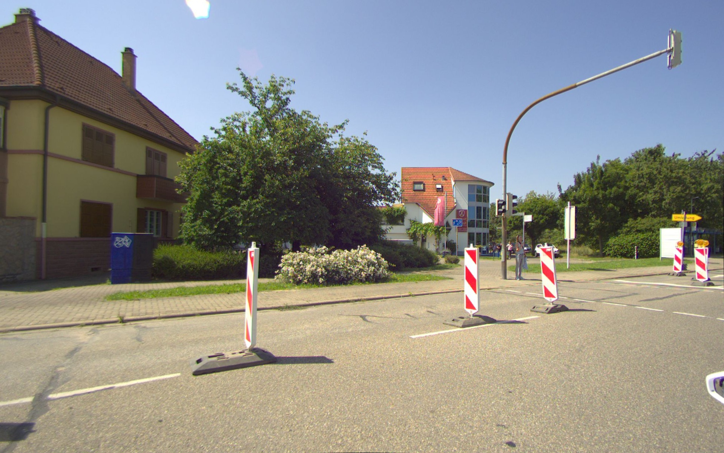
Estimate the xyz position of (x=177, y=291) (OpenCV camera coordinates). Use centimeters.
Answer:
(-453, 144, 898)

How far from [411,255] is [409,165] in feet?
91.8

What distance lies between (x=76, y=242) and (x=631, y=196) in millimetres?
44194

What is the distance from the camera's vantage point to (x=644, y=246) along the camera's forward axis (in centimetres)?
3442

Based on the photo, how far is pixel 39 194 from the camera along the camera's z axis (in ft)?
45.2

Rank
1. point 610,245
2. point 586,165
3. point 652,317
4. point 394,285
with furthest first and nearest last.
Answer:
1. point 586,165
2. point 610,245
3. point 394,285
4. point 652,317

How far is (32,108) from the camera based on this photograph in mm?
13569

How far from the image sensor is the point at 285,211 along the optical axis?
46.6 feet

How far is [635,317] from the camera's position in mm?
6657

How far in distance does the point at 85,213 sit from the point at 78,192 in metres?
0.92

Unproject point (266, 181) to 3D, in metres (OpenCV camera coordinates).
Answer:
(-3.74, -1.77, 14.17)

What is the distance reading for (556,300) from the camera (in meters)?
8.22

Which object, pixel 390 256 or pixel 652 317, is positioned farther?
pixel 390 256

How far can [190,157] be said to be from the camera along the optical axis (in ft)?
49.8

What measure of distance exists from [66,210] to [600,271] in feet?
72.9

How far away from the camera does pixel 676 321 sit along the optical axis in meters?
6.36

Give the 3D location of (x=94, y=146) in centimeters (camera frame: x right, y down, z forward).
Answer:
(-1184, -347, 1627)

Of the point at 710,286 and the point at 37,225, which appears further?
the point at 37,225

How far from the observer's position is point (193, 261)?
12.9 meters

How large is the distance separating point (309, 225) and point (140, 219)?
10.2 meters

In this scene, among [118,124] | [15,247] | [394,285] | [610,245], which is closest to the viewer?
[394,285]

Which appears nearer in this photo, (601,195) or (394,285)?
(394,285)

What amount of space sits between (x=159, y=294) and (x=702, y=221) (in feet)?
171
